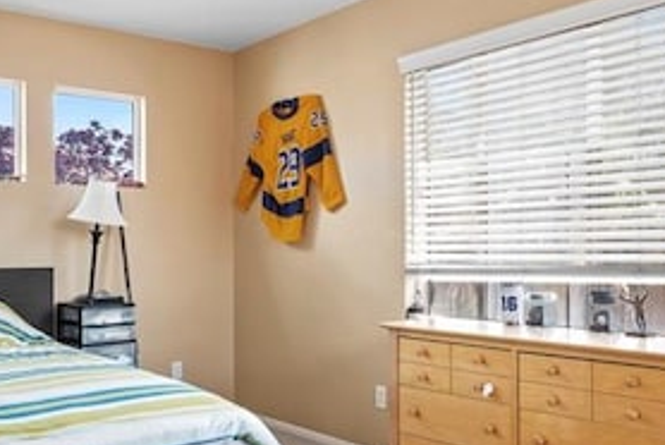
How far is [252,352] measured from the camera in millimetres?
5150

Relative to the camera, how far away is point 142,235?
15.9 ft

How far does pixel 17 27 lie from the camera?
4386 mm

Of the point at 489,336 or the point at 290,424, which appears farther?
the point at 290,424

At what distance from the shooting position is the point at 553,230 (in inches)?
137

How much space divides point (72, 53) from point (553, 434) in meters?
3.62

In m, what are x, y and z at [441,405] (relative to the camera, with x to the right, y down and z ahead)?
(0.47, 0.81, 3.28)

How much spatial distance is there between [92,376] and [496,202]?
2.10 metres

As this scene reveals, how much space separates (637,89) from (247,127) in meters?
2.78

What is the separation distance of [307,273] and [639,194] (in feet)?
6.99

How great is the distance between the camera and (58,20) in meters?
4.56

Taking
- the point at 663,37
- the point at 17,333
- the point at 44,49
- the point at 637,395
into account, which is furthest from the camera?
the point at 44,49

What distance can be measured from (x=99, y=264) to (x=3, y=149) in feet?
3.09

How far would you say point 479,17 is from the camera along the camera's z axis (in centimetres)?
379

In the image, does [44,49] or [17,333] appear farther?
[44,49]

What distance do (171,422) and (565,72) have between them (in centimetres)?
232

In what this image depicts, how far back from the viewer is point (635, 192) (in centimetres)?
320

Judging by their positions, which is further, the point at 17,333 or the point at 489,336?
the point at 17,333

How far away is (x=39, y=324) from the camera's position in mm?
4336

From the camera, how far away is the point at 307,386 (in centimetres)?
469

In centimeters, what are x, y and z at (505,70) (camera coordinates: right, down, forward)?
(81, -72, 370)

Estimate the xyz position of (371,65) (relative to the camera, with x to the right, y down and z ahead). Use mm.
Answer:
(206, -899, 4347)

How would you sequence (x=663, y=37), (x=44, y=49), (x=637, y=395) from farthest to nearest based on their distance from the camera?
1. (x=44, y=49)
2. (x=663, y=37)
3. (x=637, y=395)
